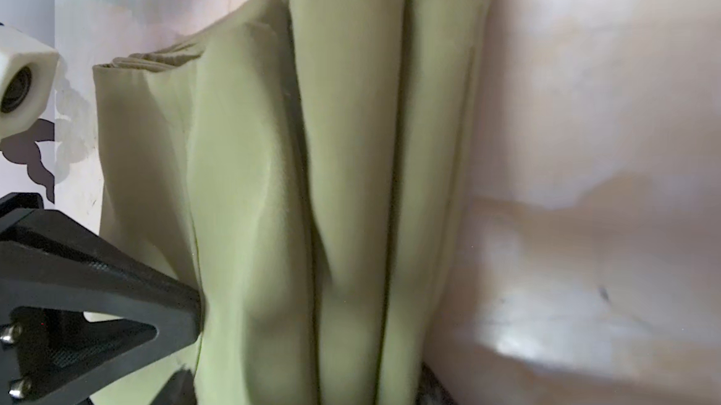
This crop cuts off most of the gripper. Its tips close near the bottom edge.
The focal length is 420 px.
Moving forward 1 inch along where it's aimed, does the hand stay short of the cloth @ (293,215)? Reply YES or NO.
NO
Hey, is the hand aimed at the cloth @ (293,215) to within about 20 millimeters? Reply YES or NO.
NO
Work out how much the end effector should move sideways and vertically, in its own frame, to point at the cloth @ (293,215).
3 millimeters left, 37 millimeters up
